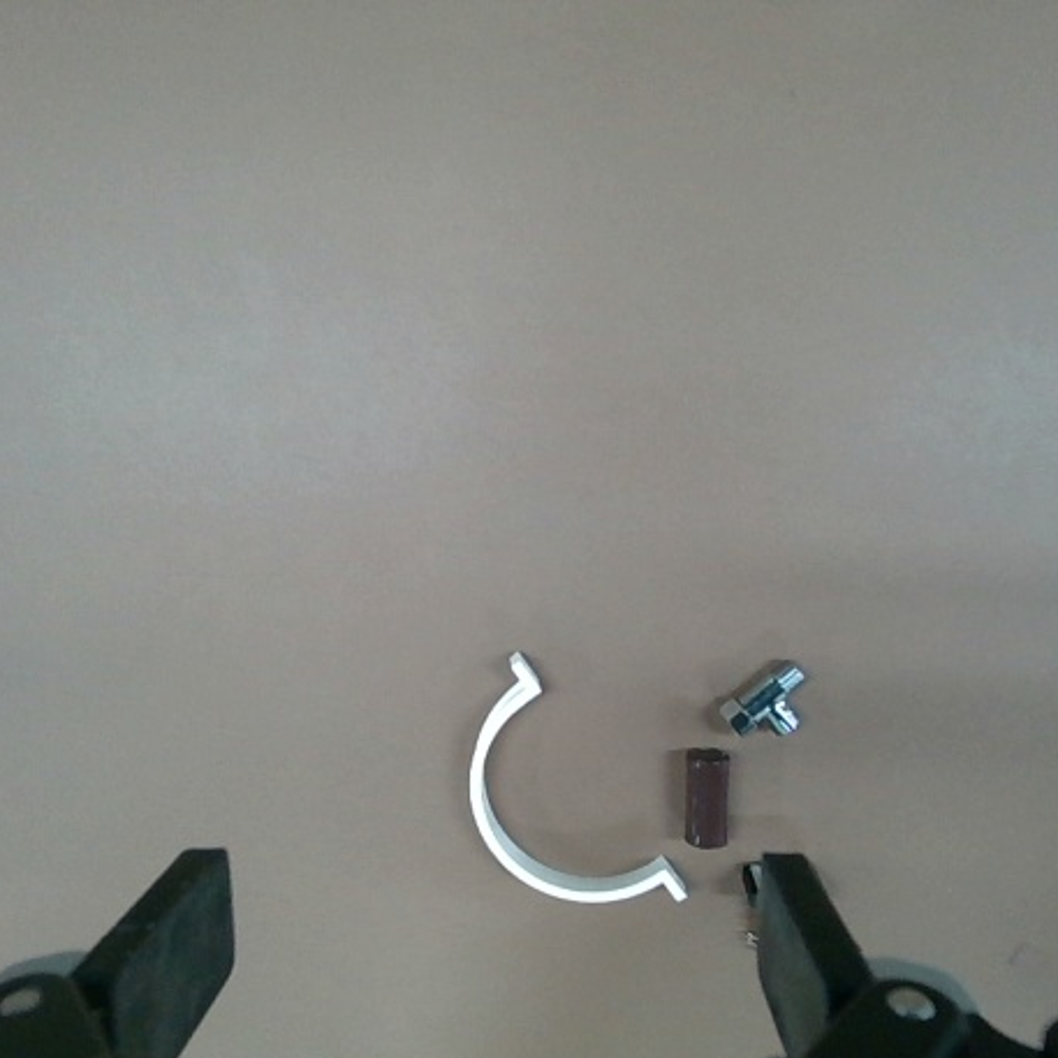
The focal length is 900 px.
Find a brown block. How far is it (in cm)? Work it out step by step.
Position in the image: (704, 792)
Opposite edges: (707, 748), (707, 848)
Span in the image = 848 − 748 = 100 px
Real span ≈ 6.7 cm
Distance = focal length × real span ÷ span in the image = 900 × 6.7 ÷ 100 = 60.3 cm
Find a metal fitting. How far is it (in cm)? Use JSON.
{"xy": [767, 700], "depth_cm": 59.5}
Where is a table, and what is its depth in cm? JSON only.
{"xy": [485, 929], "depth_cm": 63.0}
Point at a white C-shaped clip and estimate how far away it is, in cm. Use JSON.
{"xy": [505, 850], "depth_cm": 60.9}
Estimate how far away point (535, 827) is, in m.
0.622
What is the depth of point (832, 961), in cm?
11.7
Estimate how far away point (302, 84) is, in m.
0.573
